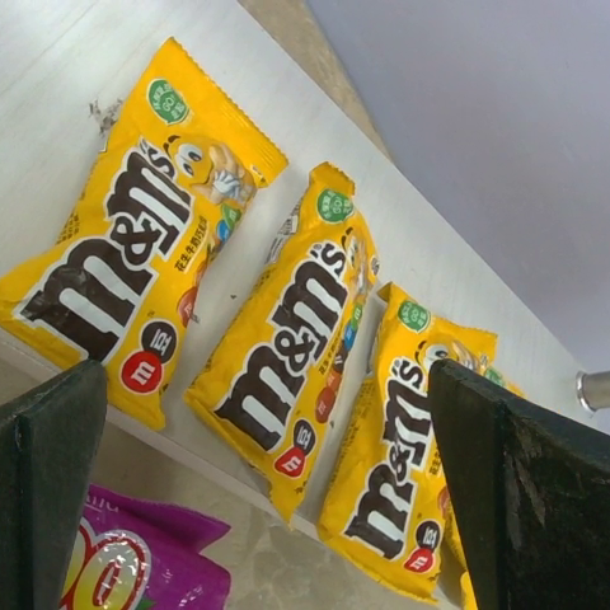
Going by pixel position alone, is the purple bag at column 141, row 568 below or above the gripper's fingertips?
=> below
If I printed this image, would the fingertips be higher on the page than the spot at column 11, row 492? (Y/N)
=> Y
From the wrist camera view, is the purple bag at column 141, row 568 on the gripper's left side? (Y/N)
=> Y
